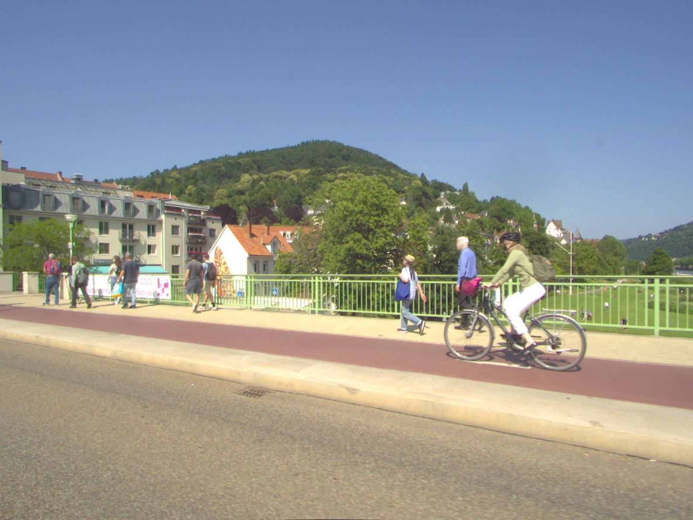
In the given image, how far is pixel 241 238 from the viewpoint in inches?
2210

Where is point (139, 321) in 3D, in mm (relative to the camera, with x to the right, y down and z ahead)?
(-5077, 1456, 10213)

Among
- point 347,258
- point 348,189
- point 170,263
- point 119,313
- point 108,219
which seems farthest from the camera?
point 170,263

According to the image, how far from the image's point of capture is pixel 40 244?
48131 millimetres

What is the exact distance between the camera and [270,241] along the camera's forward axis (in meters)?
59.4

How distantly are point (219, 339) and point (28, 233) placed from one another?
41.5m

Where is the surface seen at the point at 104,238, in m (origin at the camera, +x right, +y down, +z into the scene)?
(-31.19, -2.67, 53.56)

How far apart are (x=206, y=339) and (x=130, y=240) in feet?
181

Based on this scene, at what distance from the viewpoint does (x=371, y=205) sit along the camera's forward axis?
111 ft

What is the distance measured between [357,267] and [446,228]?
27.2 meters

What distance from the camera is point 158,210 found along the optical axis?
59.5 m

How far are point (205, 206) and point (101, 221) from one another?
17687 millimetres

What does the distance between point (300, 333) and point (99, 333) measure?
431 cm

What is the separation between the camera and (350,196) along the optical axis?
35381 millimetres

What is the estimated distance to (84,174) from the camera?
6720 centimetres

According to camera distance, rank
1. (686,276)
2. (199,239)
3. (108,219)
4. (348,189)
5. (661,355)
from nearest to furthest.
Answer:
(661,355)
(686,276)
(348,189)
(108,219)
(199,239)

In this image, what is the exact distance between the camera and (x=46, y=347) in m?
8.22

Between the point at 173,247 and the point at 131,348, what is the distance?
61.6 metres

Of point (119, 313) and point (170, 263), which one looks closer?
point (119, 313)

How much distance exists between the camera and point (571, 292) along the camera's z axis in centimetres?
840

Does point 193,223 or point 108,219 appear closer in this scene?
point 108,219

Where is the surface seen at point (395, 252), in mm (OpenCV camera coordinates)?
(4574, -638, 40021)
